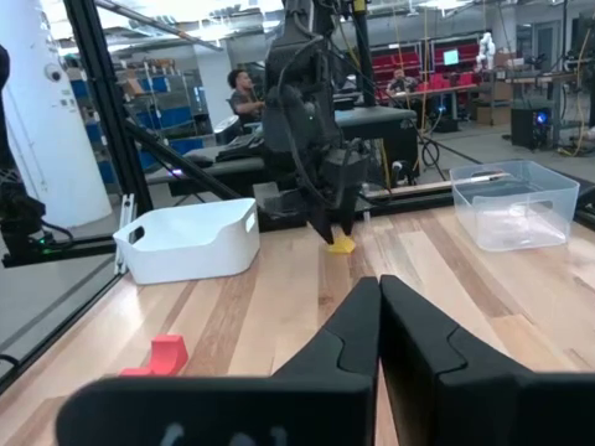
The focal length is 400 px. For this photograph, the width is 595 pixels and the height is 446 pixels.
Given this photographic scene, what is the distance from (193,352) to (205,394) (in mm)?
431

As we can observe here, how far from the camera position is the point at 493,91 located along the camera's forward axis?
4448 mm

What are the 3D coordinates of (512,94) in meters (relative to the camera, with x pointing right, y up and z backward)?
(2.528, 1.511, -4.446)

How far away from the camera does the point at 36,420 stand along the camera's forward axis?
38.0 cm

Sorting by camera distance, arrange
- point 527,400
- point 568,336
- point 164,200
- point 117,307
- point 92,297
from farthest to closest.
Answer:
point 164,200
point 92,297
point 117,307
point 568,336
point 527,400

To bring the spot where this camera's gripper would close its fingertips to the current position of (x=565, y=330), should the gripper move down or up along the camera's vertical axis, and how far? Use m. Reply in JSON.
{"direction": "down", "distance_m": 0.082}

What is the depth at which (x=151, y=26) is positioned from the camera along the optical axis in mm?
4154

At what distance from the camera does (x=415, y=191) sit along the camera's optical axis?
2.674 ft

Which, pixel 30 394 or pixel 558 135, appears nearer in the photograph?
pixel 30 394

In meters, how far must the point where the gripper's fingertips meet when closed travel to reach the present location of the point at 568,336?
0.340

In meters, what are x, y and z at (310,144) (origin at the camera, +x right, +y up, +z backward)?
(0.018, 0.102, -0.520)

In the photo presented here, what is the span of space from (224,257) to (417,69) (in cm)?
428.0

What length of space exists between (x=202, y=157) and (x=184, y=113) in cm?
339.2

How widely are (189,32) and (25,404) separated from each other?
14.406 ft

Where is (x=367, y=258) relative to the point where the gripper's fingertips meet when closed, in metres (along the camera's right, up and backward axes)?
(0.082, -0.033, -0.474)

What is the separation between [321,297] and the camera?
495 mm

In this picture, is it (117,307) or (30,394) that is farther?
(117,307)

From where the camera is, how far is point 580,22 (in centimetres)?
384.9

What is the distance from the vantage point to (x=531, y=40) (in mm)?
4049

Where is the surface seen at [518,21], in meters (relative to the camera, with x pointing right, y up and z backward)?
(2.358, 2.153, -4.020)

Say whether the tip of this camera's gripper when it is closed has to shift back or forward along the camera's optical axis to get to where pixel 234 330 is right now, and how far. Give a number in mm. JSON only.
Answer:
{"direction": "forward", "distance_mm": 356}

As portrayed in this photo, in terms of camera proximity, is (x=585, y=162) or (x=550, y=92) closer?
(x=585, y=162)

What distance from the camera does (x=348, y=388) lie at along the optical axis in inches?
1.34

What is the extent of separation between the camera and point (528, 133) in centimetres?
455.7

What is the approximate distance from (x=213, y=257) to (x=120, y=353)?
0.169 m

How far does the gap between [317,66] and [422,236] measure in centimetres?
30.5

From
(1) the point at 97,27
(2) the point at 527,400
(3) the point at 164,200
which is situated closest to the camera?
(2) the point at 527,400
